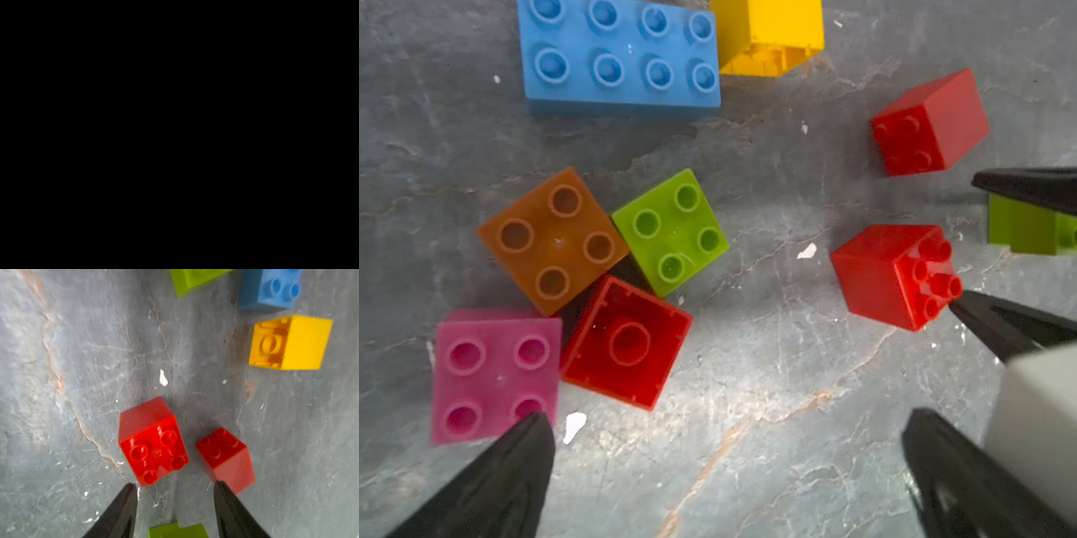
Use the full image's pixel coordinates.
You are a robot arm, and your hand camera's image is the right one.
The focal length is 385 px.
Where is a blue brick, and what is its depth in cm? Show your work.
Location: (618, 47)
Edges: (521, 47), (716, 53)
Span in pixels = sqrt((716 - 521)^2 + (53 - 47)^2) = 195 px
Actual span: about 6.2 cm
Depth = focal length * actual span / span in pixels = 385 * 6.2 / 195 = 12.2 cm
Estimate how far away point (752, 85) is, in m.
0.17
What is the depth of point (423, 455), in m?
0.12
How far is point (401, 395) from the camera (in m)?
0.12
